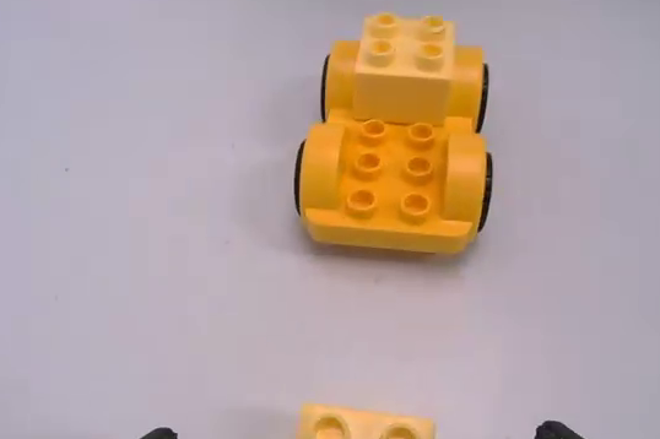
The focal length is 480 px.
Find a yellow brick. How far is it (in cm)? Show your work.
Pixel: (406, 54)
Endpoints: (355, 66), (453, 71)
Size in the image = sqrt((453 - 355)^2 + (71 - 66)^2) = 98 px
True size: about 3.2 cm
Depth = focal length * true size / size in the image = 480 * 3.2 / 98 = 15.7 cm
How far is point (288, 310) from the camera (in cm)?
15.3
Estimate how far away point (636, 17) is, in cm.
24.2
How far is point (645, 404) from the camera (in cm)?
13.4
